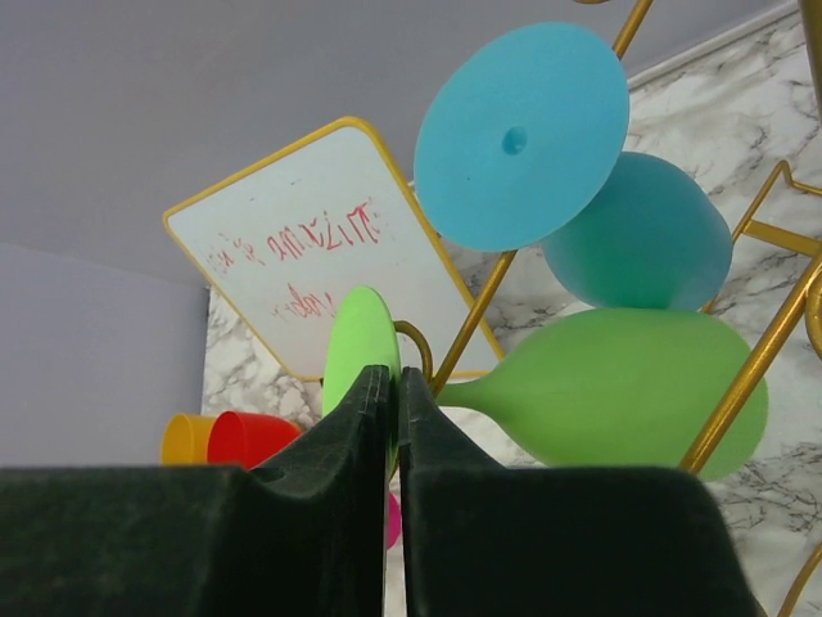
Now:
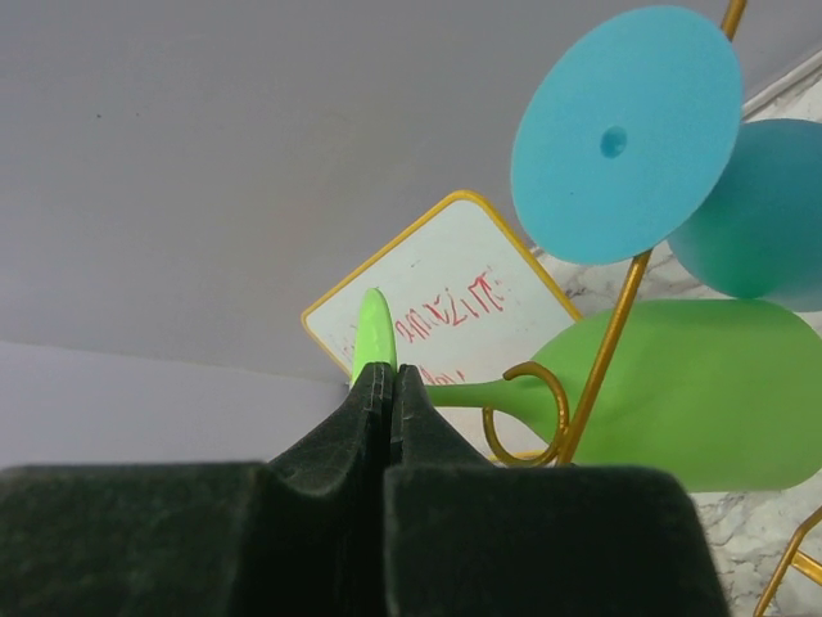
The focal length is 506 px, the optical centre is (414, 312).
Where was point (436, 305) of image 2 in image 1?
[312, 227]
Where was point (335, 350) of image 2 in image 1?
[199, 255]
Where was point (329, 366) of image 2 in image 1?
[190, 271]
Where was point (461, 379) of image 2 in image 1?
[329, 302]
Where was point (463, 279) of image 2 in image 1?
[342, 206]
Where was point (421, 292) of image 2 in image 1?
[299, 211]
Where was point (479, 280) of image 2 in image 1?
[359, 210]
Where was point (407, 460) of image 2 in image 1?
on the gripper
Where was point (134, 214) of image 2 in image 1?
out of view
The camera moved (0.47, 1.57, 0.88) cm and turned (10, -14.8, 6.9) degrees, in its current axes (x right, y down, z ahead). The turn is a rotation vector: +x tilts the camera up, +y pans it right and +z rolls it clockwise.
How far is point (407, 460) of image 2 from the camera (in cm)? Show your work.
Same point in image 1: it moves with the camera, so can't triangulate
Depth ~ 7.9 cm
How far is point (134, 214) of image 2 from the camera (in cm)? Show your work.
Same point in image 1: out of view, so can't triangulate
Depth ~ 53.1 cm
